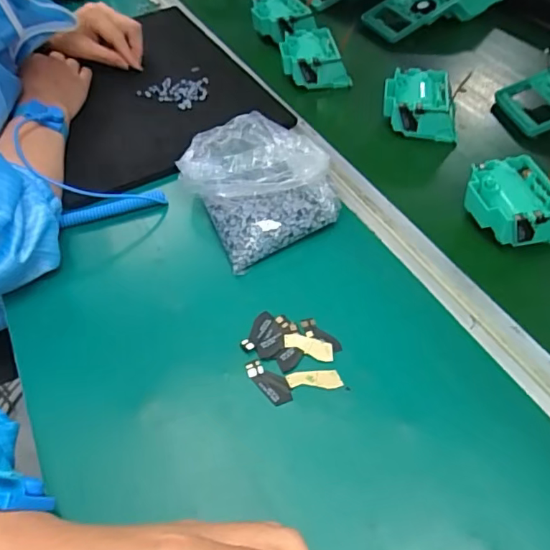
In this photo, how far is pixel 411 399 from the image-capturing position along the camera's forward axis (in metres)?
0.340

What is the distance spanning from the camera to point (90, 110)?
1.882 ft

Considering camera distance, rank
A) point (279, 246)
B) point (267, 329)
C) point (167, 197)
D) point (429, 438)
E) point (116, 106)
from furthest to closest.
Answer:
point (116, 106), point (167, 197), point (279, 246), point (267, 329), point (429, 438)

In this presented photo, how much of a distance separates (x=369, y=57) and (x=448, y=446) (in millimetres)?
526

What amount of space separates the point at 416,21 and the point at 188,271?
1.731 feet

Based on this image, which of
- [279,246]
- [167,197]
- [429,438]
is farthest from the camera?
[167,197]

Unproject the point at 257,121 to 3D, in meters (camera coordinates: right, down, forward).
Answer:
(-0.017, -0.149, 0.496)

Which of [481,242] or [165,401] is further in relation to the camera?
[481,242]

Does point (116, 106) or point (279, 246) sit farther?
point (116, 106)

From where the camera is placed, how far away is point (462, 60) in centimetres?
68.2

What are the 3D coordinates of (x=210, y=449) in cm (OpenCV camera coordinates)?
(-4.2, 11.3, 33.1)

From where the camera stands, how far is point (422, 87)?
1.830ft

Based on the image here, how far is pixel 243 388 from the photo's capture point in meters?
0.354

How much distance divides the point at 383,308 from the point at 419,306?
2.8cm

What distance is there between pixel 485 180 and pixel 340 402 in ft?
0.785

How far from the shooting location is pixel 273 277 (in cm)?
41.8

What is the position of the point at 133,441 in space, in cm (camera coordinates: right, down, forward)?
(-9.2, 10.9, 33.3)

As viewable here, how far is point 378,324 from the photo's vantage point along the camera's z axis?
1.271 feet

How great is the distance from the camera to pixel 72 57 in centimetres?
61.1

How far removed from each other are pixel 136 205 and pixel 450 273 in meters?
0.286

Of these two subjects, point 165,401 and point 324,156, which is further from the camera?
point 324,156

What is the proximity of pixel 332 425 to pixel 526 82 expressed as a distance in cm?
48.1

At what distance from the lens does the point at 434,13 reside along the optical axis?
0.701 m
